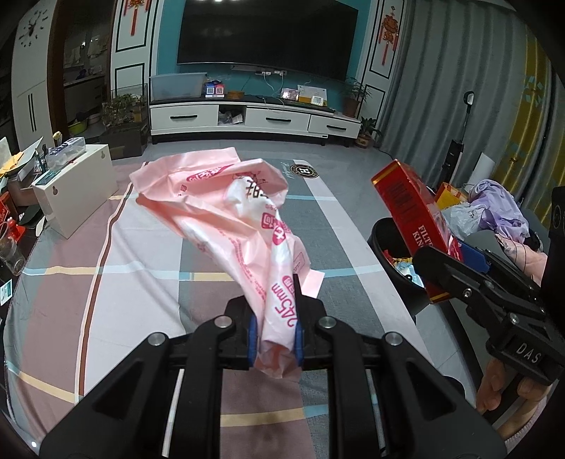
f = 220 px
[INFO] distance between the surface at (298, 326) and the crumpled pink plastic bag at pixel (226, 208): 0.061 m
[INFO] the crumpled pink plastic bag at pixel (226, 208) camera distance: 0.100 m
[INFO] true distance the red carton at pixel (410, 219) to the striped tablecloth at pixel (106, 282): 0.371 m
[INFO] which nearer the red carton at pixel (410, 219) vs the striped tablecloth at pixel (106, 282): The red carton
